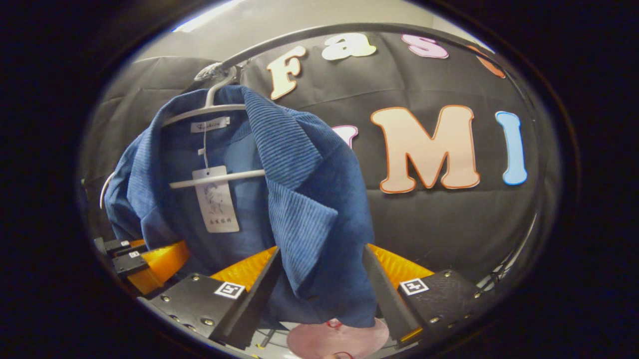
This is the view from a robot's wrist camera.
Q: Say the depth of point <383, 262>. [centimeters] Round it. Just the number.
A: 11
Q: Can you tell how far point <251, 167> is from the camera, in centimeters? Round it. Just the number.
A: 17
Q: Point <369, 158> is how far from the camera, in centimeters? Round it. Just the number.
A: 51
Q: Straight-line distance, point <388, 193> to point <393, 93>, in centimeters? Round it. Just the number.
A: 39
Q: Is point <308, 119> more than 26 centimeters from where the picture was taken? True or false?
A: false
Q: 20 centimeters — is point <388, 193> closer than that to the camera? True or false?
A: false
